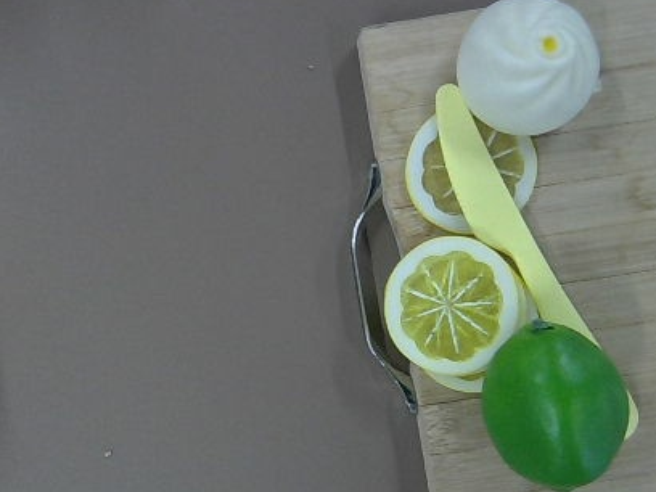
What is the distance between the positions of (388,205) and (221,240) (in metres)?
0.08

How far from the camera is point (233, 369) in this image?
34.6cm

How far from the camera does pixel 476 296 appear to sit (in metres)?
0.32

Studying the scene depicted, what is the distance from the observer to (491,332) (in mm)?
322

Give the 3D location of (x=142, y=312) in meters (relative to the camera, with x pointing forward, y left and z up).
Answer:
(0.347, 0.088, -0.031)

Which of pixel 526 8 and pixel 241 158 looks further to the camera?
pixel 241 158

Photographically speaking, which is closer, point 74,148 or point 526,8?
point 526,8

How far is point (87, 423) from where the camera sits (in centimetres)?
34.1

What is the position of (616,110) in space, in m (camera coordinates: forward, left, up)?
(0.346, -0.129, 0.061)

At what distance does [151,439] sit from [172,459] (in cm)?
1.3

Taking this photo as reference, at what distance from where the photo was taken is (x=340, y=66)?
359 millimetres

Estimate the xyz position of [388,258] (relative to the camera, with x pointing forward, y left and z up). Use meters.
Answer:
(0.351, -0.028, -0.006)

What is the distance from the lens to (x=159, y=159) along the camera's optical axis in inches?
13.89

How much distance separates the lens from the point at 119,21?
358 millimetres

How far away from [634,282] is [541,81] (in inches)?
4.03

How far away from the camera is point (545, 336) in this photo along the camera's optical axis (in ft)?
0.97

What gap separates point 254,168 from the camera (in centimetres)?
35.4

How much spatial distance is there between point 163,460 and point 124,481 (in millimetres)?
20

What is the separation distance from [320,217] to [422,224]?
0.157 ft

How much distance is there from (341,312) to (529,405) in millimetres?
97
